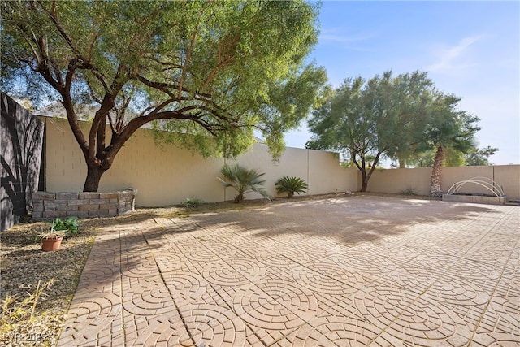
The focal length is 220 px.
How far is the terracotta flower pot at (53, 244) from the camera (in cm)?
291.0
